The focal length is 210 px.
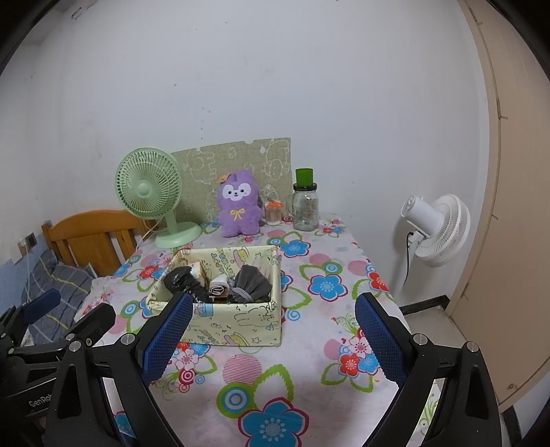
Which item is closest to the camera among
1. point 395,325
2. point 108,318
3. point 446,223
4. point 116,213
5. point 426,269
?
point 395,325

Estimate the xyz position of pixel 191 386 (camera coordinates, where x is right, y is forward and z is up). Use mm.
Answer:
(-118, 231, -218)

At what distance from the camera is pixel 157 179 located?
493 mm

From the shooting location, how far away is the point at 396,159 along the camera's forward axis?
0.683m

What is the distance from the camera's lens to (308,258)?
1.692 ft

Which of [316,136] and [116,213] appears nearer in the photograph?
[316,136]

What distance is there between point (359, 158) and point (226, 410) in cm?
79.6

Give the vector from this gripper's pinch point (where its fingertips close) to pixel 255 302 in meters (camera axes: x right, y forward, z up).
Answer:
(-0.025, 0.150, -0.055)

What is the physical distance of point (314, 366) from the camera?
0.260 m

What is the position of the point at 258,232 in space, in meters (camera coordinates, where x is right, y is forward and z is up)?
(-0.046, 0.662, 0.009)

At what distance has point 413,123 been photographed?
2.014ft

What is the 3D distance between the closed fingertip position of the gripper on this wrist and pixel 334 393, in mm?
208

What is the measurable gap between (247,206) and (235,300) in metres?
0.407

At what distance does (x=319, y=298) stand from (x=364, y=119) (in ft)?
2.074

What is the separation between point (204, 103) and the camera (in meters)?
0.594

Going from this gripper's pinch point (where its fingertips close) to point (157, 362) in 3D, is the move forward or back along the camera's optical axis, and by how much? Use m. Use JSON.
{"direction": "back", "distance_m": 0.064}

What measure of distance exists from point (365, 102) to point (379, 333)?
782 millimetres

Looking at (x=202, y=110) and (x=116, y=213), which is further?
(x=116, y=213)

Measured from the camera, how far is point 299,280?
1.452 ft

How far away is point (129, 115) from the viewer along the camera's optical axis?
1.899ft

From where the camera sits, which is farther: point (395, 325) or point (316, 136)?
point (316, 136)

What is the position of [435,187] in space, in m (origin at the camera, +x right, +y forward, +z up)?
(0.723, 0.723, 0.216)

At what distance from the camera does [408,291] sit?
3.319ft

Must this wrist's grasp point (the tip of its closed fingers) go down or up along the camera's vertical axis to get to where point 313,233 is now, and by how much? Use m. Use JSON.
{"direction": "up", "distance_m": 0.042}

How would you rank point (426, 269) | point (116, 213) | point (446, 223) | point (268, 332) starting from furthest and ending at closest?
point (426, 269) > point (116, 213) > point (446, 223) > point (268, 332)

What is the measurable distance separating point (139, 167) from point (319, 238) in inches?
21.62

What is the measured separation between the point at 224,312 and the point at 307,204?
1.441 feet
